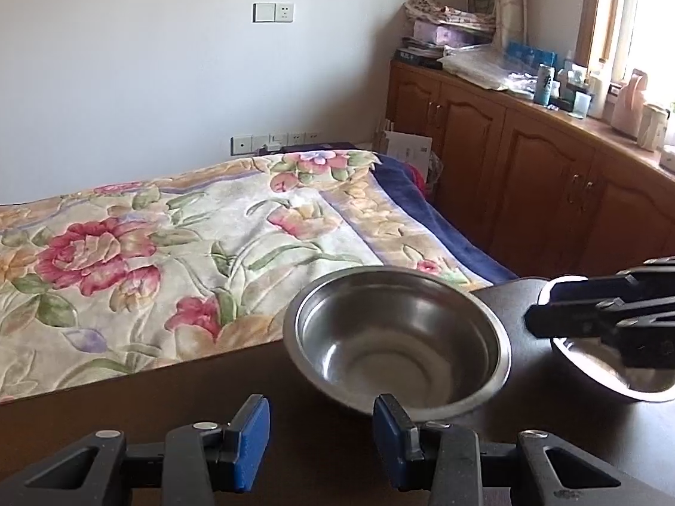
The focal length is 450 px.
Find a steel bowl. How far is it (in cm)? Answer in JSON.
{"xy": [365, 331], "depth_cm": 27.7}
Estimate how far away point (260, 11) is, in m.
1.491
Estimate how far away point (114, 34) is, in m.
1.319
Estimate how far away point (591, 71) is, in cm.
125.3
